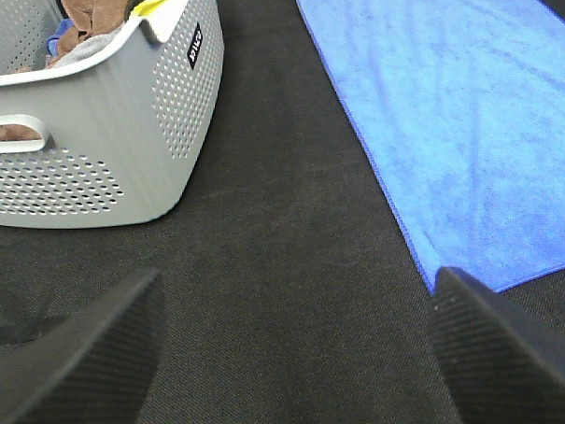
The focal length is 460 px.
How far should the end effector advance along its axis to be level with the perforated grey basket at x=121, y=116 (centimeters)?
22.5cm or so.
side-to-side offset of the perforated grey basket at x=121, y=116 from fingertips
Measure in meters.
Should be 0.122m to the left.
